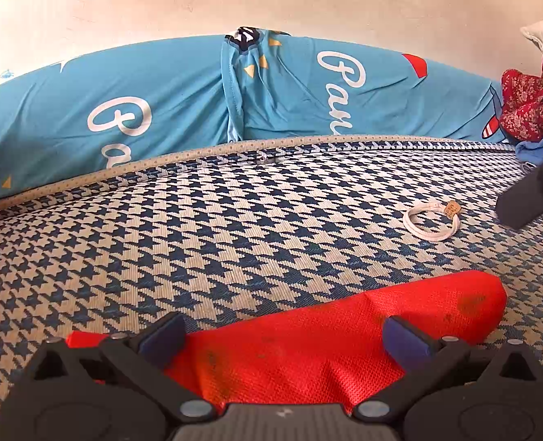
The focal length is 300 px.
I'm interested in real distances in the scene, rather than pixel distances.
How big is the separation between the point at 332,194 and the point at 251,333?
19.2 cm

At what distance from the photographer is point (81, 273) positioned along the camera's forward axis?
0.199 metres

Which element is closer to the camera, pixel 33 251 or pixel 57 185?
pixel 33 251

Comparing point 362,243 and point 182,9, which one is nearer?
point 362,243

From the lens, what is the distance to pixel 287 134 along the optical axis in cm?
40.4

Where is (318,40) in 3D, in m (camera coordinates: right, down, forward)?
(0.069, -0.283, 0.406)

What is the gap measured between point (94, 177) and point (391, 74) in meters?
0.471

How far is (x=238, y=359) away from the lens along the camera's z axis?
124 millimetres

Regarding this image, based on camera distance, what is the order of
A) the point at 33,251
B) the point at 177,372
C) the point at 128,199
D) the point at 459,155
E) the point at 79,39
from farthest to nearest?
the point at 459,155, the point at 79,39, the point at 128,199, the point at 33,251, the point at 177,372

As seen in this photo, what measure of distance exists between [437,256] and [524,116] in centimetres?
50.9

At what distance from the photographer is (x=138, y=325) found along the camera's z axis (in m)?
0.165

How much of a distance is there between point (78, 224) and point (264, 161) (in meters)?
0.229

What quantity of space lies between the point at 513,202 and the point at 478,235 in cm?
19.3

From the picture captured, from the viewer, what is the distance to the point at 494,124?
549mm

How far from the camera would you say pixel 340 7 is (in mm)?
439

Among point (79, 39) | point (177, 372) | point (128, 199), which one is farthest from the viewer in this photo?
point (79, 39)

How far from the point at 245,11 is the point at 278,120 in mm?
208

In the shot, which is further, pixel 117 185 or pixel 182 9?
pixel 182 9

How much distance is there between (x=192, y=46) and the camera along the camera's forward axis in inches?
13.62

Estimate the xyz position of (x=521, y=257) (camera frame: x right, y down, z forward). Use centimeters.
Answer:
(25.1, 3.0, 22.5)

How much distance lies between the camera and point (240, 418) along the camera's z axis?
56mm

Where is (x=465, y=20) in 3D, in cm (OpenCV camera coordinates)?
(47.0, -51.7, 50.9)

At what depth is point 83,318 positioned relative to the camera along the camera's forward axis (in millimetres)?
165
